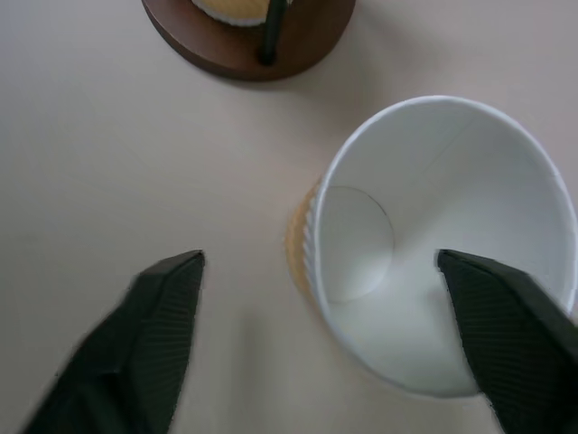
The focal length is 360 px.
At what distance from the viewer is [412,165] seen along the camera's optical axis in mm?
132

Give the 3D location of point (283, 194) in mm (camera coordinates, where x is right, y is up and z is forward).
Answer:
(-1, 11, 168)

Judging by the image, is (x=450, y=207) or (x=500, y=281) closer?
(x=500, y=281)

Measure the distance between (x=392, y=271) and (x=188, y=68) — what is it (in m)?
0.14

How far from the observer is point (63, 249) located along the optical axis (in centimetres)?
14.9

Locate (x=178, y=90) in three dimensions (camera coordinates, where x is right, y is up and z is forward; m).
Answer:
(-0.049, 0.059, 0.165)

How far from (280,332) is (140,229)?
77mm

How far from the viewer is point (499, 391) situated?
74 mm

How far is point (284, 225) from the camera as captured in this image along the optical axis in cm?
16.7

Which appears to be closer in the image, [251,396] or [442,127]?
[442,127]

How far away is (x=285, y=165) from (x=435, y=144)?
7.4 centimetres

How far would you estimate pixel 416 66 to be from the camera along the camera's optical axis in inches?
7.44

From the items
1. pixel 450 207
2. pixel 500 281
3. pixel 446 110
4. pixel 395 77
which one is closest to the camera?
pixel 500 281

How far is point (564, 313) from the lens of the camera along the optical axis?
2.55 inches

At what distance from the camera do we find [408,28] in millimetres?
190

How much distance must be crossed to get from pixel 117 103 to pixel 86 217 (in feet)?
0.17

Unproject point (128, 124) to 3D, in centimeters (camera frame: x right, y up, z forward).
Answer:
(-7.0, 4.2, 15.9)

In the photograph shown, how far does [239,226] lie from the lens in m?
0.16

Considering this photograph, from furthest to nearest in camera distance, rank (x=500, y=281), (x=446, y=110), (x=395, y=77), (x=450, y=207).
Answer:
1. (x=395, y=77)
2. (x=450, y=207)
3. (x=446, y=110)
4. (x=500, y=281)

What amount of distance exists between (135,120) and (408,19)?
0.15 meters

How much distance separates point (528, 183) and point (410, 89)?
0.10m

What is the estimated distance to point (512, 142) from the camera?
9.7cm
